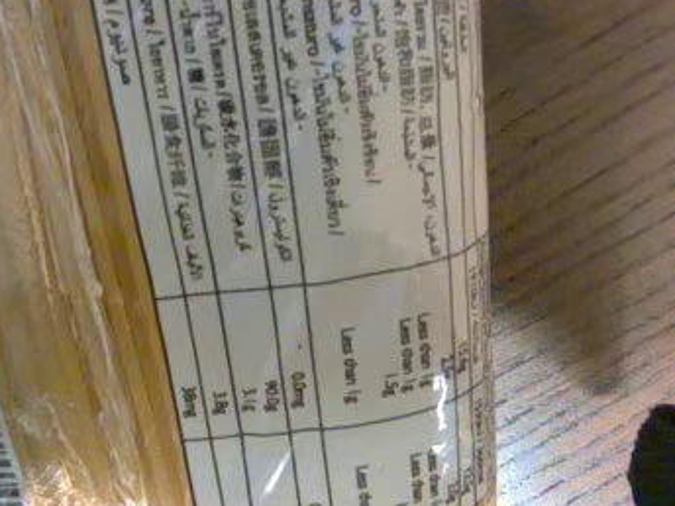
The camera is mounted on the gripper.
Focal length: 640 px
Q1. Find the real distance, not the image one, between the spot at pixel x=299, y=495 and the spot at pixel x=636, y=193. Answer in m.
A1. 0.071

Q2. Depth-wise, the spot at pixel x=240, y=473 or the spot at pixel x=550, y=106: which comes first?
A2. spot at pixel x=240, y=473

Q3. Check whether the distance from the camera to the spot at pixel x=236, y=57 exceeds 0.09 m. Return a boolean.
A3. false

Q4. Let me check the distance from the spot at pixel x=640, y=24 to the spot at pixel x=14, y=389. Answer in m.
A4. 0.095

Q5. What is the distance between the camera and the spot at pixel x=14, y=389, in m?
A5. 0.061

Q6. What's the depth to the spot at pixel x=299, y=495, in m?
A6. 0.065

Q7. From the camera's point of view, is the spot at pixel x=636, y=193 more than 0.06 m away? Return a boolean.
A7. true

Q8. Let me know whether the spot at pixel x=640, y=24 is farther from the camera than 0.23 m. Return a boolean.
A8. false

